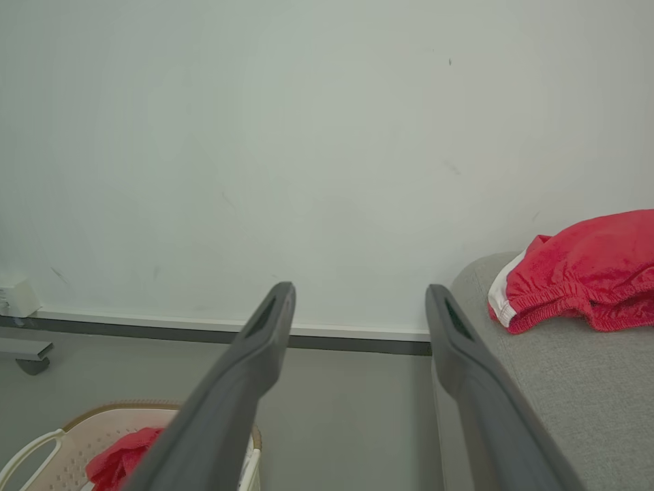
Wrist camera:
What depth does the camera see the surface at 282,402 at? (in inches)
Looks like 26 inches.

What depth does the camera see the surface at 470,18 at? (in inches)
Looks like 19 inches.

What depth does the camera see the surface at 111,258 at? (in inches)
Looks like 31 inches.

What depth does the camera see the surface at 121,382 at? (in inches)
Looks like 29 inches.

